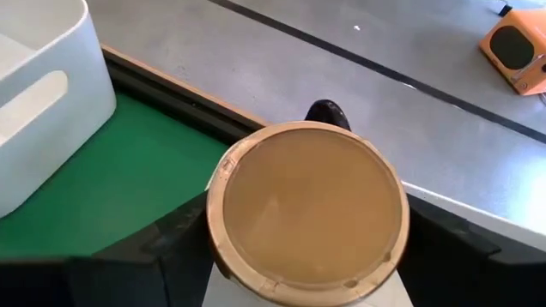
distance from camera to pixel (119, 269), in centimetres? Close to 4.5cm.
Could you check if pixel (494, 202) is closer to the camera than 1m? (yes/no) No
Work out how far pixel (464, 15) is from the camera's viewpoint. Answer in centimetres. 199.0cm from the camera.
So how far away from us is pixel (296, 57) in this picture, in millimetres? Approximately 1518mm.
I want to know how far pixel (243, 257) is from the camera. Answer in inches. Roughly 3.0in from the viewpoint.
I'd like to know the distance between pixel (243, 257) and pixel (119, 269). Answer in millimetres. 38mm
